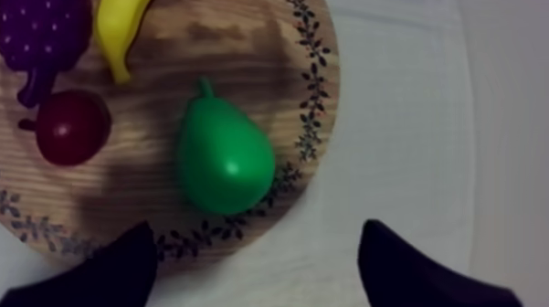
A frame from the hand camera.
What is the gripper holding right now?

The gripper is not holding anything; its jaws are open and empty.

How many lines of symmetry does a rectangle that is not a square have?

It has two lines of symmetry, each passing through the midpoints of a pair of opposite sides.

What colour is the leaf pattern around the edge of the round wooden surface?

The leaf pattern is dark, close to black or deep blue.

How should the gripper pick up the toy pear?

Close the jaws gently around the wide, rounded part of its body, because its smooth surface could slip, and avoid pulling on the thin stem.

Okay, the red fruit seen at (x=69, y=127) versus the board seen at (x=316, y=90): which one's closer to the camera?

The red fruit is the nearer one.

